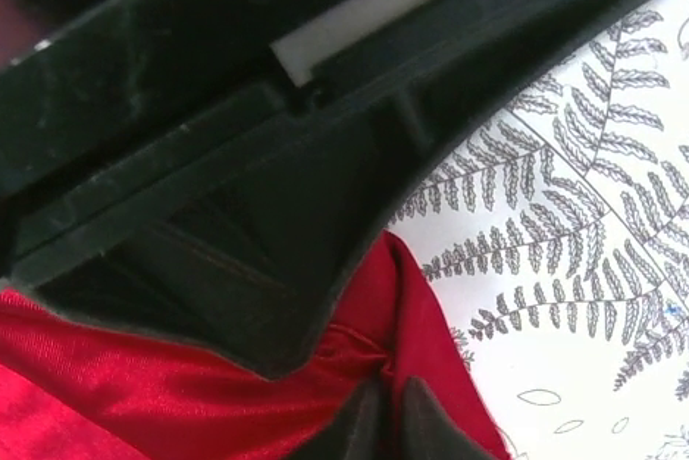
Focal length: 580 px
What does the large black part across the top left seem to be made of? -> Hard black plastic
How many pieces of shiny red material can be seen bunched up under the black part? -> There appears to be one piece of shiny red material.
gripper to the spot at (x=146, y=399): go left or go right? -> Left
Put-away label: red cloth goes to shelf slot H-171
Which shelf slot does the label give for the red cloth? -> The label gives shelf slot H-171 for the red cloth.
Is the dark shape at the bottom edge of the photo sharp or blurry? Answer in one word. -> Blurry
